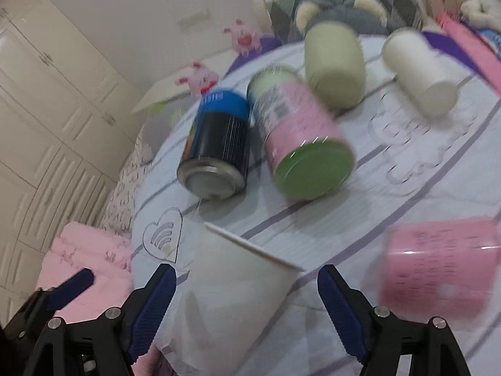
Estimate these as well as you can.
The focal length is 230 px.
The true width of the blue-black can is 6.2 centimetres.
Measured point to point, the blue-black can seen at <212, 169> and the white paper cup seen at <236, 286> are 10.4 centimetres apart.
In camera coordinates, the blue-black can has a depth of 18.8 centimetres.
